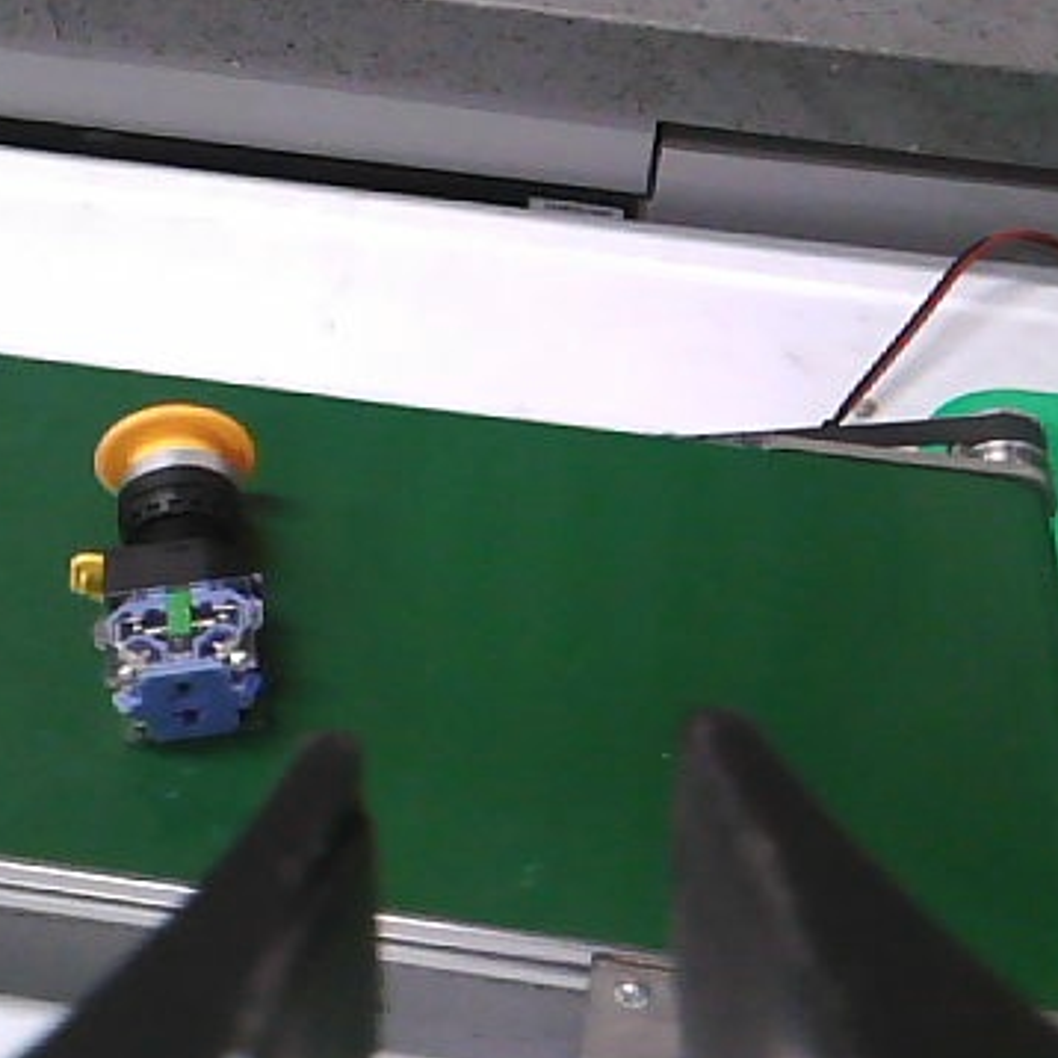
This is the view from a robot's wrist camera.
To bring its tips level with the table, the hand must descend 24.9 cm.
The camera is 35.4 cm above the table.
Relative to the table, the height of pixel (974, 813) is 6.8 cm.
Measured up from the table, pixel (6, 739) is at 6.6 cm.
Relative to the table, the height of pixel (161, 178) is 0.0 cm.
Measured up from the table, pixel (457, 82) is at 6.1 cm.
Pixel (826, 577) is 6.7 cm above the table.
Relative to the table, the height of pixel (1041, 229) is 1.5 cm.
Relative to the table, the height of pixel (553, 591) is 6.7 cm.
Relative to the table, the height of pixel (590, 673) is 6.6 cm.
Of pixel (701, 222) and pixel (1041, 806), pixel (1041, 806) is higher.
